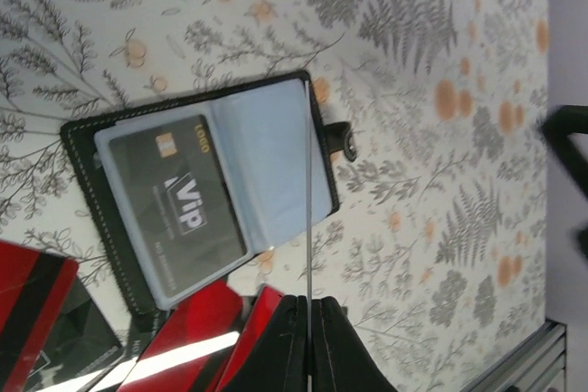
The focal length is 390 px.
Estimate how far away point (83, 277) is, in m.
0.19
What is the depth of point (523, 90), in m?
0.52
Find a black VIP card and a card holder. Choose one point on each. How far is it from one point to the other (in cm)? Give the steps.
Black VIP card: at (164, 156), depth ≈ 20.0 cm
Card holder: at (79, 130), depth ≈ 18.0 cm
Difference across the image ≈ 3.4 cm
Depth difference = 20.0 − 18.0 = 2.0 cm
Total distance = √(difference across the image² + depth difference²) = √(3.4² + 2.0²) = 3.9 cm
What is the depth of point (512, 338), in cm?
52.2
